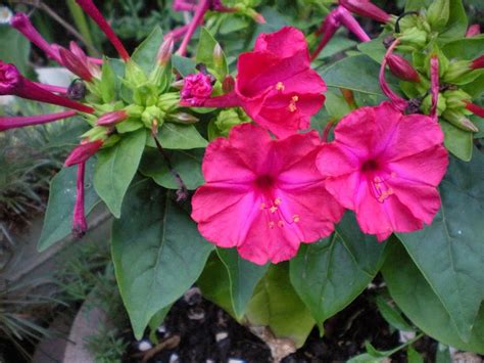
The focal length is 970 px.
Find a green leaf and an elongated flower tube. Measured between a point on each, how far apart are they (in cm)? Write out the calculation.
Green leaf: at (154, 253), depth ≈ 29.7 cm
Elongated flower tube: at (80, 205), depth ≈ 28.4 cm
Difference in the image plane ≈ 2.6 cm
Depth difference = 29.7 − 28.4 = 1.3 cm
Straight-line distance = √(difference in the image plane² + depth difference²) = √(2.6² + 1.3²) = 2.9 cm
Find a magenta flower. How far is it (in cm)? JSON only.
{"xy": [263, 194], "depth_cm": 27.8}
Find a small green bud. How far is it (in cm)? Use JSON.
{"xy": [460, 121], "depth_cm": 27.8}
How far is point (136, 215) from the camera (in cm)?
30.2
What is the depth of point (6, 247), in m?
0.37
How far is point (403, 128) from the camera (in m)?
0.26
